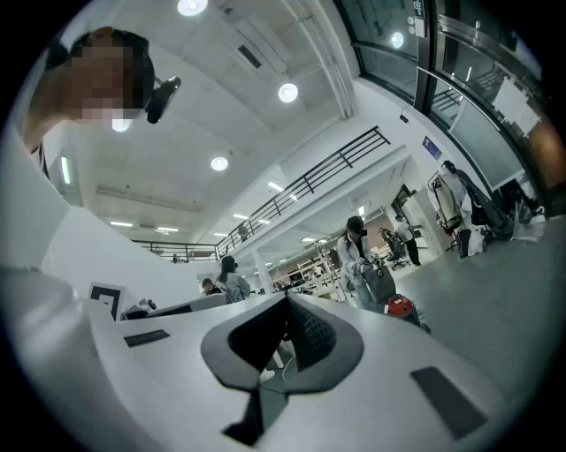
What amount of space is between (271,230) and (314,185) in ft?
6.298

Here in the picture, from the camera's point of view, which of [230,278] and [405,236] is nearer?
[230,278]

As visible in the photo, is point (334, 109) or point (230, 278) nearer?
point (230, 278)

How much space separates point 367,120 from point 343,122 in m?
0.788

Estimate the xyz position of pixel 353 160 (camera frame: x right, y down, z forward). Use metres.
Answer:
(1.870, -1.935, 3.281)

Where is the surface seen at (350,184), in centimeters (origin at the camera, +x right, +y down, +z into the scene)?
(162.0, -111.9, 310.3)

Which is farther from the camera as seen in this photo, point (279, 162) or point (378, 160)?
point (279, 162)

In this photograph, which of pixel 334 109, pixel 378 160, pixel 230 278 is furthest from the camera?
pixel 334 109

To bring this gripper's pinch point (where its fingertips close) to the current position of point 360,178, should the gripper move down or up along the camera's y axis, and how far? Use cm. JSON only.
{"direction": "up", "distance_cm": 131.4}

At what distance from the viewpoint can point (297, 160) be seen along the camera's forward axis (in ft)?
14.213

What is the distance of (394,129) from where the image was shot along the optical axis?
2282mm

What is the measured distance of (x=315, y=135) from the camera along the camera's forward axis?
4.019m

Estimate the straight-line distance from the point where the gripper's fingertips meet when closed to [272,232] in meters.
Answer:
4.140

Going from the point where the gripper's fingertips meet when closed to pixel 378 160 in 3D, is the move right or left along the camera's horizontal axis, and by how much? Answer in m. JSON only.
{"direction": "right", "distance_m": 2.271}

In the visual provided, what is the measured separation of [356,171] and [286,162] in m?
2.584

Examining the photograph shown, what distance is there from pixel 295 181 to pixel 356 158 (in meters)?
1.935

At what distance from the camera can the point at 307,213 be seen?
12.030 ft

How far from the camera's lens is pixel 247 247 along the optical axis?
478.5cm

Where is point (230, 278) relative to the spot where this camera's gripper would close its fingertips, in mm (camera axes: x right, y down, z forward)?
(-733, 601, 1524)

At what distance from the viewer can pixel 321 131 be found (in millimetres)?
3925

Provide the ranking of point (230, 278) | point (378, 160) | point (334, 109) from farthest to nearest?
1. point (334, 109)
2. point (378, 160)
3. point (230, 278)

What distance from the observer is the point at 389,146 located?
2.564 m

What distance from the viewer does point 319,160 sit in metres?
3.854

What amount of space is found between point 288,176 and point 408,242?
4258 millimetres

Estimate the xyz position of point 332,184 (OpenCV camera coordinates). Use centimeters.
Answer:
(119.0, -118.0, 329.9)

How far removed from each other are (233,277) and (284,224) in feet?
8.412

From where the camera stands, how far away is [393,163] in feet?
8.391
